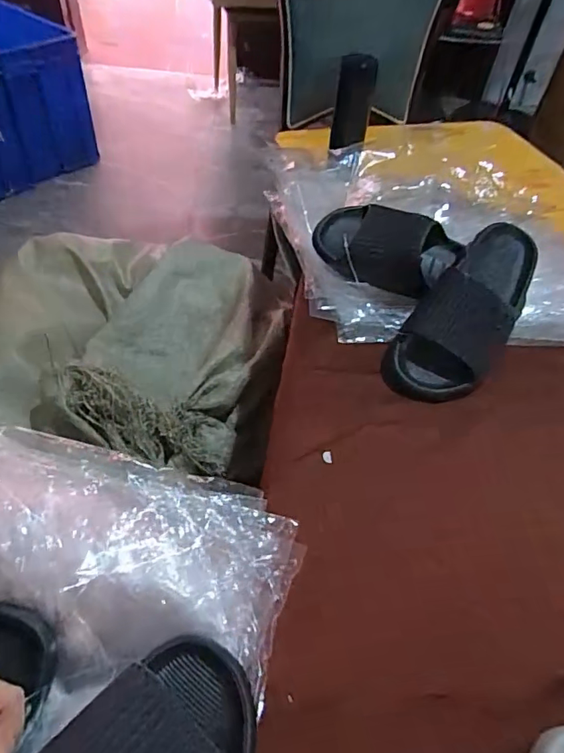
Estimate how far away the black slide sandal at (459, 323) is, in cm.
57.4
